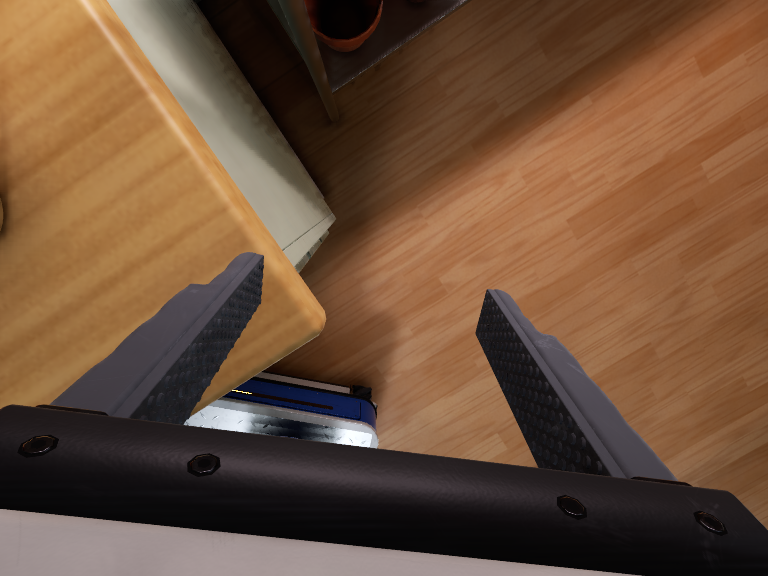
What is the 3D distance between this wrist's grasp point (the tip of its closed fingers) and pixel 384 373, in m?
1.097

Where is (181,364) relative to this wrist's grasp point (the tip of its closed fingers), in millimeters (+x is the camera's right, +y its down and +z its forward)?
(-47, 16, -94)

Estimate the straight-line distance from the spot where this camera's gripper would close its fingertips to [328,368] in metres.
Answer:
1.093

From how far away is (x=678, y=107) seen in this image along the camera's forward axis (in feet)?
3.801

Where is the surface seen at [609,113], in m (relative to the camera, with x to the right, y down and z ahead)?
(0.586, -0.453, 1.153)

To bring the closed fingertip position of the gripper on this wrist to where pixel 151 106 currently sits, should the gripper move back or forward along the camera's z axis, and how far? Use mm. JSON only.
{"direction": "forward", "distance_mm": 48}

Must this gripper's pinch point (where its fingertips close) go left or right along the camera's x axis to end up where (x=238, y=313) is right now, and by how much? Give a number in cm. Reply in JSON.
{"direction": "left", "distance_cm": 4.9}

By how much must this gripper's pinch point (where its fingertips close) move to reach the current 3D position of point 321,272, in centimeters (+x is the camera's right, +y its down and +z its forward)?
(-16.5, -4.6, 99.8)

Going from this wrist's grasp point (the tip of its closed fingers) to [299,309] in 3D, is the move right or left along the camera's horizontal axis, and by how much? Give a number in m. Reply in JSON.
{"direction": "left", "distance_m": 0.050}

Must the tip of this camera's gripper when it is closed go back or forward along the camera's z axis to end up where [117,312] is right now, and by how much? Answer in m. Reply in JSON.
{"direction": "forward", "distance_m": 0.073}

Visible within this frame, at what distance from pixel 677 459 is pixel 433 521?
1.681 m

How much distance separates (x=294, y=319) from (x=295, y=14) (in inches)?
13.02

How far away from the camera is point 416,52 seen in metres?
1.100

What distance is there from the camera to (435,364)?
1.280 metres

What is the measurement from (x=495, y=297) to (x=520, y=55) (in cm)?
112.6

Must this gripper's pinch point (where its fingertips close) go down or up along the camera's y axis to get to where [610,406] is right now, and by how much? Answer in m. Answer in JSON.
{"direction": "down", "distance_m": 0.030}

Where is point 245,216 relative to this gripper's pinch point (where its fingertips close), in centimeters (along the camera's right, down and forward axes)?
(-8.2, -4.8, 6.9)

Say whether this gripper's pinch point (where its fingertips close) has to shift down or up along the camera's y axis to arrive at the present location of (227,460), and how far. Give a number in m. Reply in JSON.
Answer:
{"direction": "down", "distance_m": 0.023}

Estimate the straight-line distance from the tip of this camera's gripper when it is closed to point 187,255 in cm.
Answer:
13.7

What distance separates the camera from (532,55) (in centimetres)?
111.4
